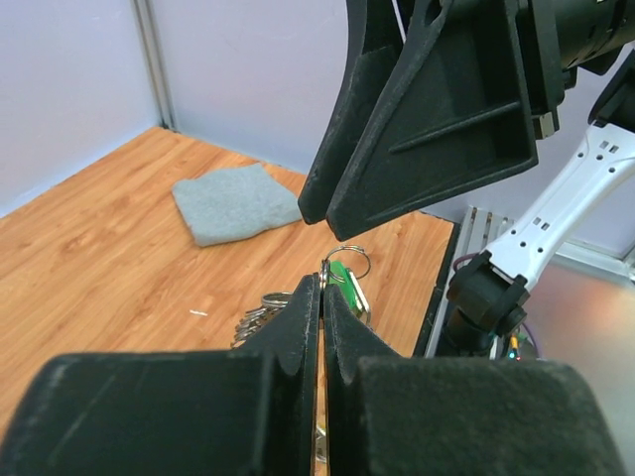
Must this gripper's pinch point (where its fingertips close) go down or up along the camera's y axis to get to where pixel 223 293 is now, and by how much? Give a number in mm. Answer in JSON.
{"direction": "down", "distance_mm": 58}

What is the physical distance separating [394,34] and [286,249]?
0.50 m

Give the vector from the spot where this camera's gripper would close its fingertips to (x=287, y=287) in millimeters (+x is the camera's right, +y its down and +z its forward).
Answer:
(-55, 51, 444)

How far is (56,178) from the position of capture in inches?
28.66

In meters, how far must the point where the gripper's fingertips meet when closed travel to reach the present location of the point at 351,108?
0.08

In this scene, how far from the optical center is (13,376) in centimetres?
46.4

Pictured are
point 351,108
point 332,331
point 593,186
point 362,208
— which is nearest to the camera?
point 332,331

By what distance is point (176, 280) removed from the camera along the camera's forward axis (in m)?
0.58

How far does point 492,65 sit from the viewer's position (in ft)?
0.45

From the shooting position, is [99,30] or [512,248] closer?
[512,248]

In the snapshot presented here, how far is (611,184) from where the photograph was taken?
0.41m

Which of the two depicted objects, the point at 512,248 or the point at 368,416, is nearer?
the point at 368,416

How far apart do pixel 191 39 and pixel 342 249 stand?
1.775 ft

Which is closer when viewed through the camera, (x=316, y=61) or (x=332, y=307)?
(x=332, y=307)

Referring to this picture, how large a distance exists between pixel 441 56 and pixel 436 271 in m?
0.54

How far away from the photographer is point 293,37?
0.70 m

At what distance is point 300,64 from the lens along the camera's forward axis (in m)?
0.73

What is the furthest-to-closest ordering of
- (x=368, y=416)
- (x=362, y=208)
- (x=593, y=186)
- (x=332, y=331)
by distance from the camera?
(x=593, y=186) → (x=362, y=208) → (x=332, y=331) → (x=368, y=416)

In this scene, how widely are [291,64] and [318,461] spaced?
0.66 meters

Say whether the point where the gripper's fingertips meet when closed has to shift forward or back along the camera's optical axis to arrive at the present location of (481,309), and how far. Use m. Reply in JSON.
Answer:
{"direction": "forward", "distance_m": 0.290}

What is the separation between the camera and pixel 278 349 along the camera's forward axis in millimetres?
82

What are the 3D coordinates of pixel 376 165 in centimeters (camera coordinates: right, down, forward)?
(1.8, -2.7, 13.5)

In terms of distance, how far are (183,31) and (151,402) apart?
90.9cm

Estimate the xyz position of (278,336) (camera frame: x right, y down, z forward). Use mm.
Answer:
(-10, 22, 89)

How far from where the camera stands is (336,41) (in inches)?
26.41

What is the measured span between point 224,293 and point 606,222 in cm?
65.8

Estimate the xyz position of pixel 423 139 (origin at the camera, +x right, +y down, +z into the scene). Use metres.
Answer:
(0.035, -0.036, 0.138)
